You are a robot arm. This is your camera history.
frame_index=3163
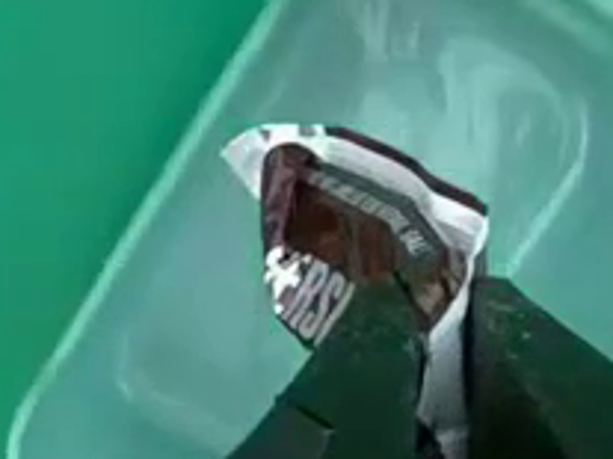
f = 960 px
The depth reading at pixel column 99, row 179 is 24.0 cm.
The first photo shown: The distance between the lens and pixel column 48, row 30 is 22.9 cm.
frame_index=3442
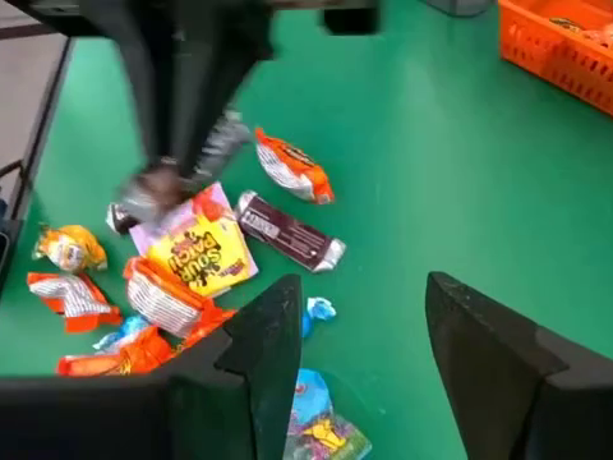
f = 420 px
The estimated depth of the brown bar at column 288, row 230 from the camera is 29.8 cm.
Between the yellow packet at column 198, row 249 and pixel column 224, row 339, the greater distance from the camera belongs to the yellow packet at column 198, row 249.
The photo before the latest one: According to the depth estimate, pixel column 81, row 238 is 24.3 cm from the camera.
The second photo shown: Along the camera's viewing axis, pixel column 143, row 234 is 31.8 cm out.
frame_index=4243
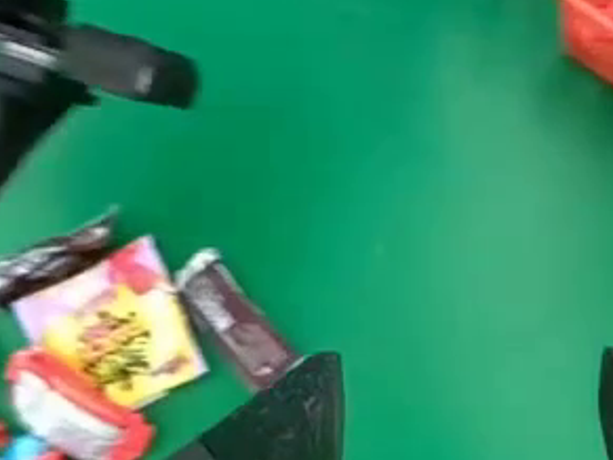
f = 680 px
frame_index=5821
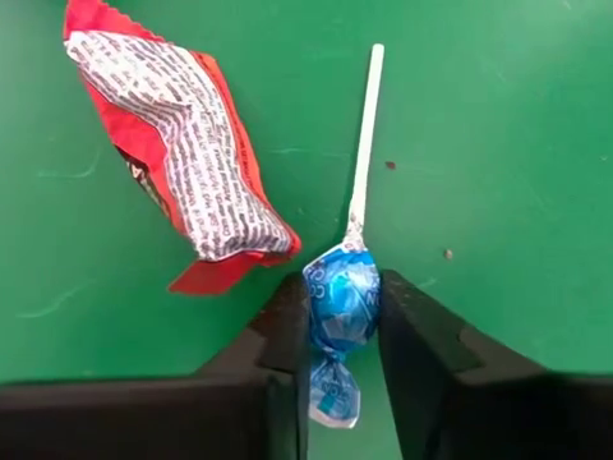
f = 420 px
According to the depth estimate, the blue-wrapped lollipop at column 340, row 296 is 9.4 cm from the camera.
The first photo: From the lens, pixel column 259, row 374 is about 25.3 cm away.
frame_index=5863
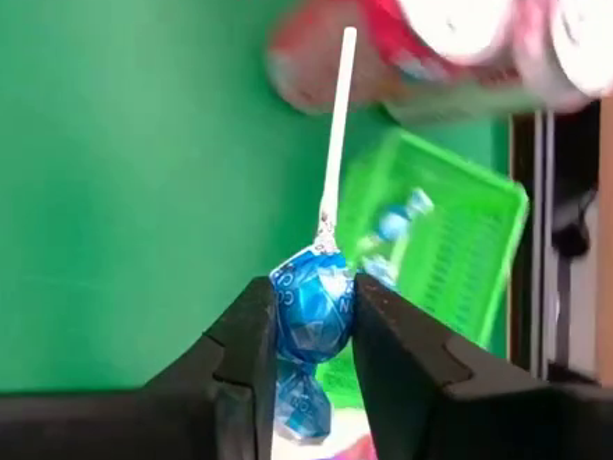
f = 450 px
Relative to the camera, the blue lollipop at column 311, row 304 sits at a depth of 9.6 cm.
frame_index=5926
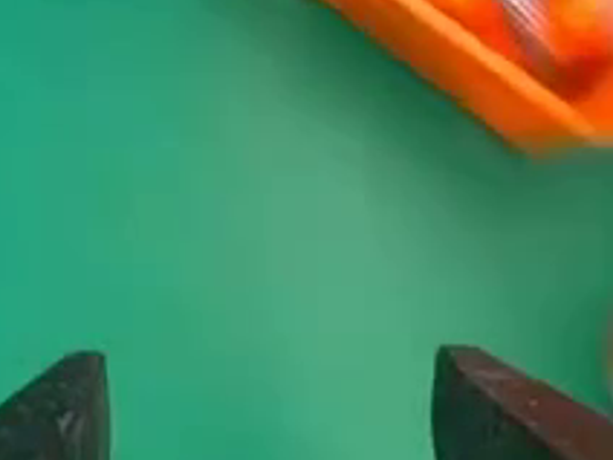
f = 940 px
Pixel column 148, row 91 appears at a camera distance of 31.6 cm.
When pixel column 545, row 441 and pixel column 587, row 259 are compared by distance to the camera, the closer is pixel column 545, row 441.
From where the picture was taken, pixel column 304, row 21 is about 32.6 cm away.
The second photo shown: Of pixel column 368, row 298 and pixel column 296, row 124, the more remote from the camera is pixel column 296, row 124.
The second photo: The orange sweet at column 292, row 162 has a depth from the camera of 30.8 cm.
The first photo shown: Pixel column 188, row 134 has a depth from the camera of 23.8 cm.
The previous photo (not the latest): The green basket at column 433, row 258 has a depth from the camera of 33.4 cm.
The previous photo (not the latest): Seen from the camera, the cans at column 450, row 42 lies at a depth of 17.9 cm.
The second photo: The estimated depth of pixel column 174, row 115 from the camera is 18.9 cm.
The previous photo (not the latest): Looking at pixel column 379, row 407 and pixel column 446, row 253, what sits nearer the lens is pixel column 379, row 407.
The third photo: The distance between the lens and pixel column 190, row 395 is 34.9 cm.
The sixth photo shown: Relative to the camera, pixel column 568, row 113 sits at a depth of 26.5 cm.
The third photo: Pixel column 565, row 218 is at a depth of 35.1 cm.
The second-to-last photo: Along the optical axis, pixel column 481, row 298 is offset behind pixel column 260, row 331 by 22.9 cm.
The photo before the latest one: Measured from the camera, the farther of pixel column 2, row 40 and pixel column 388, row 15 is pixel column 2, row 40.
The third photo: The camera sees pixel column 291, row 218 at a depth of 37.7 cm.
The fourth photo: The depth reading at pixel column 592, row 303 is 11.6 cm.
